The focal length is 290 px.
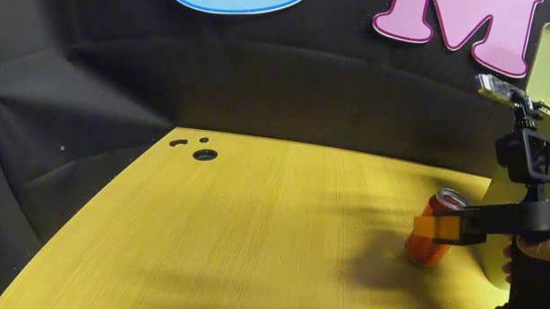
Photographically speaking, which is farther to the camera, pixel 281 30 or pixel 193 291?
pixel 281 30

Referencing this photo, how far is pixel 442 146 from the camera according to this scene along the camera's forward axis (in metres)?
0.606

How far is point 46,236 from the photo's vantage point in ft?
1.961

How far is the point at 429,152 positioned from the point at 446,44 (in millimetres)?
301

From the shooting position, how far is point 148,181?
1.693 ft

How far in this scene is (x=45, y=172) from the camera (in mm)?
583

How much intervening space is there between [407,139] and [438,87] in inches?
6.36

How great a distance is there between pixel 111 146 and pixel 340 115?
58.7cm

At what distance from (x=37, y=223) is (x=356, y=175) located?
855 mm

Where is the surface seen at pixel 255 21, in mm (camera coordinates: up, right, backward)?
(294, -34, -502)

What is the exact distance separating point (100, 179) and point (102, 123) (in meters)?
0.184

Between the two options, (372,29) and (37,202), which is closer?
(372,29)

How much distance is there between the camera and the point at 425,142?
0.609m

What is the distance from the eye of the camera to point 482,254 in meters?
0.369

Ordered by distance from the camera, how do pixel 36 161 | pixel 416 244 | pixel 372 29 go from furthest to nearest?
pixel 36 161, pixel 372 29, pixel 416 244

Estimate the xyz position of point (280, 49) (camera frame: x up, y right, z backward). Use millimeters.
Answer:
(238, 12, -537)

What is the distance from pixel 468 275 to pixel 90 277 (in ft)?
1.868

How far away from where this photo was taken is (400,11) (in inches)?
17.28

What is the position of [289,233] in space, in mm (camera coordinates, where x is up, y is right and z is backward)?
(-134, 23, -416)

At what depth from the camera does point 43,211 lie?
1.933 ft

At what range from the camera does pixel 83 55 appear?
56.0 centimetres

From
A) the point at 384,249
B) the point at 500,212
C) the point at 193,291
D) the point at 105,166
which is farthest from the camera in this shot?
the point at 105,166

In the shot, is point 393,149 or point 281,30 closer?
point 281,30
